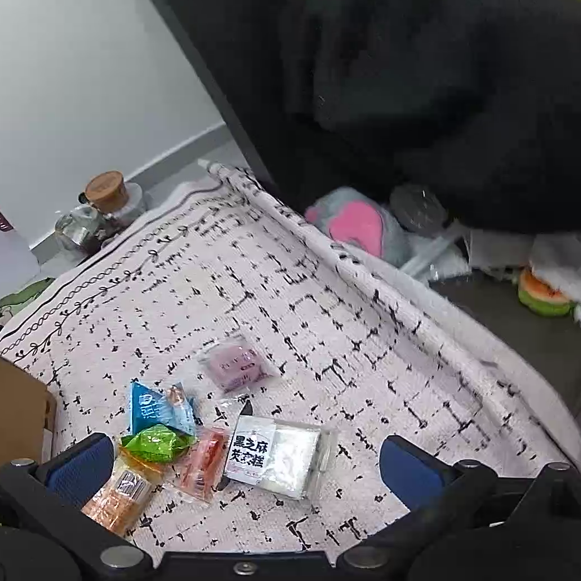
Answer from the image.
The white packet seen at (271, 455) measures 6.7cm across.
distance from the patterned cloth seen at (210, 281) to the white packet seen at (271, 455) is roughly 19.9cm
The range from the camera to the white packet seen at (271, 455) is 28.0cm.
Checking the blue packet seen at (154, 406) against the patterned cloth, the farther from the camera turns out to be the patterned cloth.
